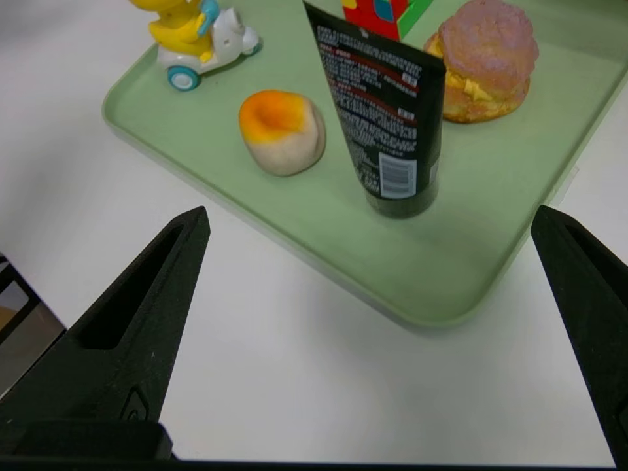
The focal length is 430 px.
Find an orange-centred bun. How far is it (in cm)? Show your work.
Position in the image: (280, 122)
Edges: (263, 90), (303, 170)
Apparent size = √((303 − 263)² + (170 − 90)²) = 89 px
Physical size ≈ 6.2 cm
Distance = focal length × physical size / apparent size = 430 × 6.2 / 89 = 30.0 cm
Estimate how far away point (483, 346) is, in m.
0.231
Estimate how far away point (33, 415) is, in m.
0.061
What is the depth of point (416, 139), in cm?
19.7
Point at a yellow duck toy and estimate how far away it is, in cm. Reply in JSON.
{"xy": [179, 30], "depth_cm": 33.8}
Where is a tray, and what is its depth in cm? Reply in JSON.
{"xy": [423, 263], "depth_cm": 25.9}
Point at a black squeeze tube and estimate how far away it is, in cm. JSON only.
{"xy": [385, 77], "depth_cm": 18.4}
